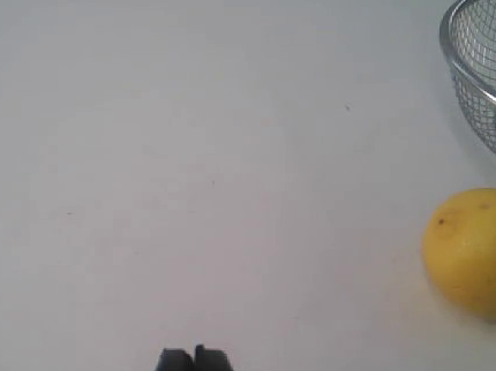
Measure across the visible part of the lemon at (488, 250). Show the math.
Actual span ≈ 5.8 cm
Endpoints: (488, 188), (488, 320)
Span in pixels = 320 - 188 = 132 px
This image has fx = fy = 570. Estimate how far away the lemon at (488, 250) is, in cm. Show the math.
Depth = focal length · actual span / span in pixels = 570 · 5.8 / 132 = 25.0 cm
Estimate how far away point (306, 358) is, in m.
0.25
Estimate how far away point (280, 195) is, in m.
0.33
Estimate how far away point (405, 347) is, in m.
0.26
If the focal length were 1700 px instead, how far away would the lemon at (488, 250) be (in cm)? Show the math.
Depth = focal length · actual span / span in pixels = 1700 · 5.8 / 132 = 74.7 cm
